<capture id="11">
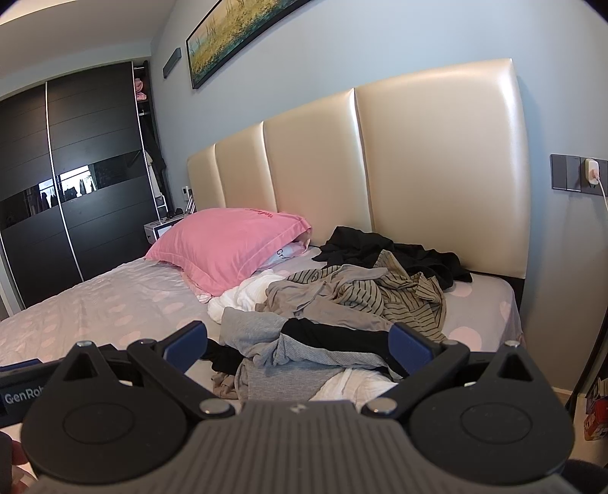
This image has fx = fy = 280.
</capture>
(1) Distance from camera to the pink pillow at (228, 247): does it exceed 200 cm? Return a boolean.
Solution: False
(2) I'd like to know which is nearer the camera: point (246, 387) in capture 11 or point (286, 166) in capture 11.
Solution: point (246, 387) in capture 11
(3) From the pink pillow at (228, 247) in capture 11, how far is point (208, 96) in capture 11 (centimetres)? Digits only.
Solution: 107.7
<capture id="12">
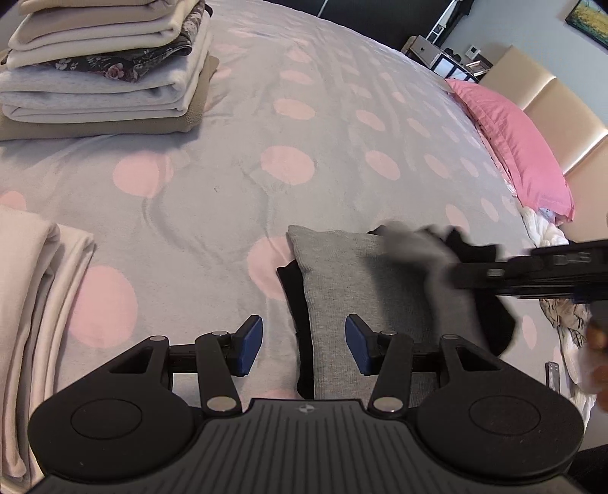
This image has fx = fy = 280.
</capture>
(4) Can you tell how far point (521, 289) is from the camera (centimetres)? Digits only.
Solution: 13.7
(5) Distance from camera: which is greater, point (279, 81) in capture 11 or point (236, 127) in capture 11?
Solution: point (236, 127) in capture 11
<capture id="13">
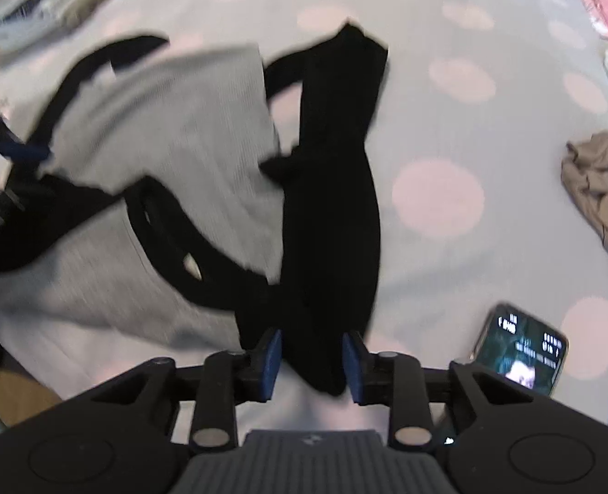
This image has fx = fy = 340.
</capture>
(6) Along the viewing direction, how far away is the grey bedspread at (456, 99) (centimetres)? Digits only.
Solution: 28.3
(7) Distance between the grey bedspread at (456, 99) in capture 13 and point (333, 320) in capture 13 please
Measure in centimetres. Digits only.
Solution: 23.6
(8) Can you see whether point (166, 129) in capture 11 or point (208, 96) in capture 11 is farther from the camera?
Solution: point (166, 129) in capture 11
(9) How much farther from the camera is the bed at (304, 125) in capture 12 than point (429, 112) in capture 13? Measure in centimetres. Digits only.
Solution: 13.6
